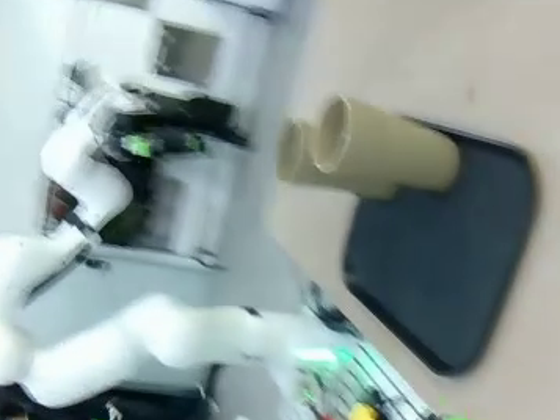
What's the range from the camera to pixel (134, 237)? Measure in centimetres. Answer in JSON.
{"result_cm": 442.8}
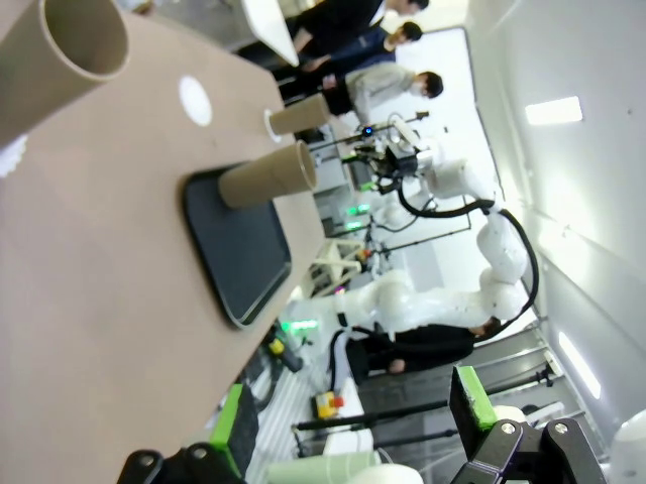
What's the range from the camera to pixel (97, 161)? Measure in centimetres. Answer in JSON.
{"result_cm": 35.4}
